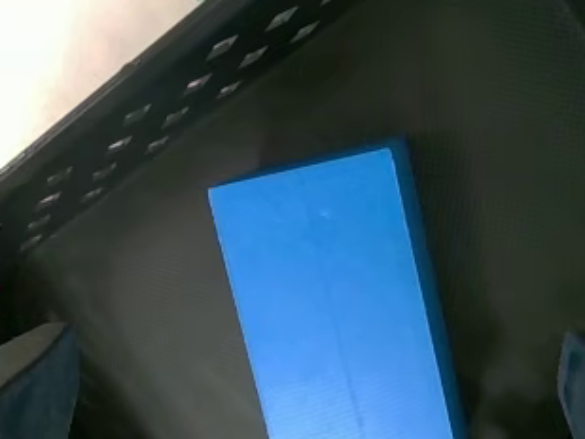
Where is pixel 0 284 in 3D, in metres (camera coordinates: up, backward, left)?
(-0.018, -0.200, 0.081)

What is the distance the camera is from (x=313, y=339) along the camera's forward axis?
0.156 metres

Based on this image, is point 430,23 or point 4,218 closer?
point 4,218

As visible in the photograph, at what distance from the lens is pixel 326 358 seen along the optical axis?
0.513 feet

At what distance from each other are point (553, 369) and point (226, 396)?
86 millimetres

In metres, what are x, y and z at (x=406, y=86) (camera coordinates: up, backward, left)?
(0.033, -0.184, -0.028)

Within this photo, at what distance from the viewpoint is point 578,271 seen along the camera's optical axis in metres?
0.182

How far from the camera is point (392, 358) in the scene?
15.3 cm

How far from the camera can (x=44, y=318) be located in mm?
206

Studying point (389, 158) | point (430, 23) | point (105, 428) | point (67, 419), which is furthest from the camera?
point (105, 428)

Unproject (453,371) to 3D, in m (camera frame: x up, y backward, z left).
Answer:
(-0.038, -0.183, -0.039)

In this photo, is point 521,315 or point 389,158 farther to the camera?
point 521,315

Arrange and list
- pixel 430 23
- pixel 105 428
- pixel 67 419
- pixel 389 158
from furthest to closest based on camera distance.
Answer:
pixel 105 428, pixel 430 23, pixel 389 158, pixel 67 419

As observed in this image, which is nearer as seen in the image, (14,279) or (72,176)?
(72,176)

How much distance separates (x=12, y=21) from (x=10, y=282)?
7.3 cm

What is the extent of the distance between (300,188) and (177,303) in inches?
2.64

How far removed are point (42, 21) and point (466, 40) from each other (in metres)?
0.113

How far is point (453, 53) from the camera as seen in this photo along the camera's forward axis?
0.181m

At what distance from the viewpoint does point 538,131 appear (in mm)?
180

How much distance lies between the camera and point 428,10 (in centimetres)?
18.1

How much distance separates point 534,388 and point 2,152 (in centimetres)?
15.8

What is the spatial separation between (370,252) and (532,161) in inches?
2.23

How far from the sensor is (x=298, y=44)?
0.182 metres
